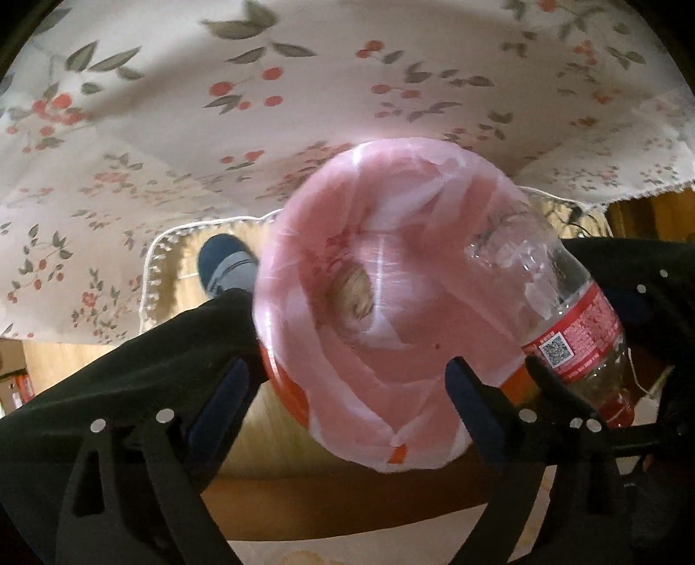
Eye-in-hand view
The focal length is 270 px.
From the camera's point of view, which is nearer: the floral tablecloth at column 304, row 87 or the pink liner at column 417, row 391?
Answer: The floral tablecloth.
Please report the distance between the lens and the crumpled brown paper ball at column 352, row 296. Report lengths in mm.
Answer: 454 mm.
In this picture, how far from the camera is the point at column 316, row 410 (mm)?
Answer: 222 mm.
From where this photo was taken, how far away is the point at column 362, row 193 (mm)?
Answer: 248 mm.
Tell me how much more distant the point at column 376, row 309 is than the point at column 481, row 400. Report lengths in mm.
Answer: 396 mm.
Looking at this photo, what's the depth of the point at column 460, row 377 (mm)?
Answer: 95 mm.
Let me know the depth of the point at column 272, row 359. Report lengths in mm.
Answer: 211 mm.
